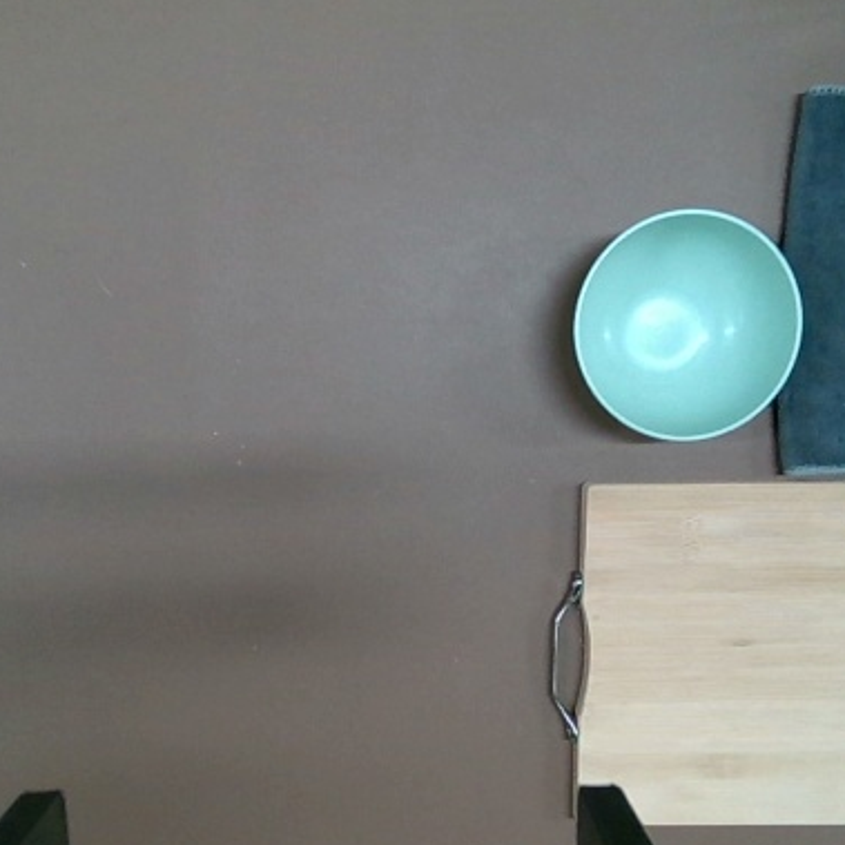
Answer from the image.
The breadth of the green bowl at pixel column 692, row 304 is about 0.13 m.
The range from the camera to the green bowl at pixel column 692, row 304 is 0.54 m.
